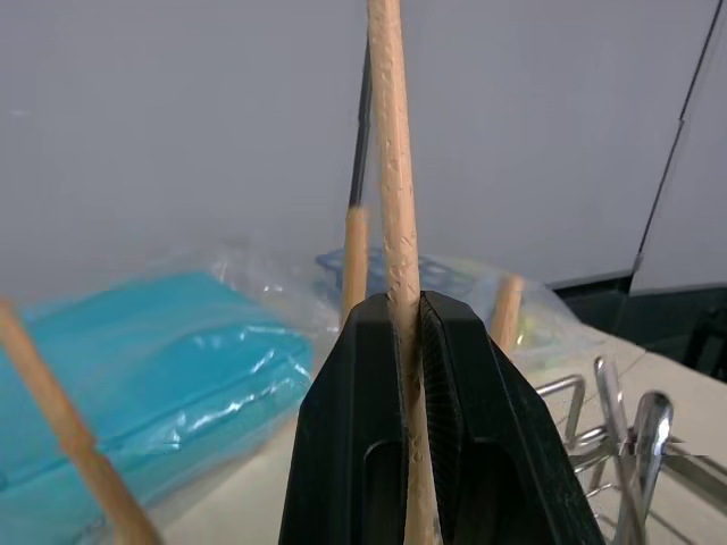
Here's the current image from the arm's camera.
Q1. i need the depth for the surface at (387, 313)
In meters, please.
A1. 0.080 m

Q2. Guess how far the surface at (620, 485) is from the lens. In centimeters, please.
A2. 18.2 cm

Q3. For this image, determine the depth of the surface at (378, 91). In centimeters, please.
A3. 9.1 cm

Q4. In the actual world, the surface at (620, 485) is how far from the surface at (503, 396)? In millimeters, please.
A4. 160 mm

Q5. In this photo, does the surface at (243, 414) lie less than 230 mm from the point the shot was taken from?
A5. no

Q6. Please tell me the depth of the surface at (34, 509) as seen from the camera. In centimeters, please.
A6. 21.7 cm

